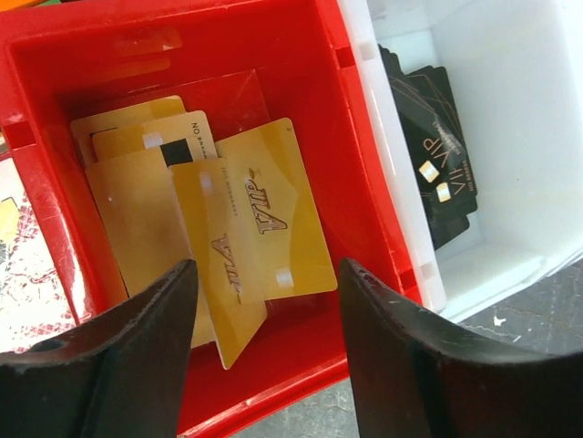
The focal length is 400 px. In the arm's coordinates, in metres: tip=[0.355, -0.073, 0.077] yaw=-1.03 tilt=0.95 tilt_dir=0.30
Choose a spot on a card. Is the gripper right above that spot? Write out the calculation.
Card: pixel (136, 137)
Going straight down, the gripper lands at: (238, 260)
Gap right in the image ≈ -0.047 m
Gap up in the image ≈ 0.059 m
Image right, in the arm's axes = (cos(yaw), sin(yaw)) = (cos(-1.03), sin(-1.03)) = (0.515, -0.857)
Image up, in the arm's axes = (-sin(yaw), cos(yaw)) = (0.857, 0.515)
Move = gap right × image right + gap up × image up = -0.047 × (0.515, -0.857) + 0.059 × (0.857, 0.515) = (0.026, 0.071) m
Target = tip + move = (0.355, -0.073) + (0.026, 0.071) = (0.381, -0.002) m
Distance to move = √(0.026² + 0.071²) = 0.076 m
Lined up (within 0.02 m)? 0.076 ≥ 0.02, so no
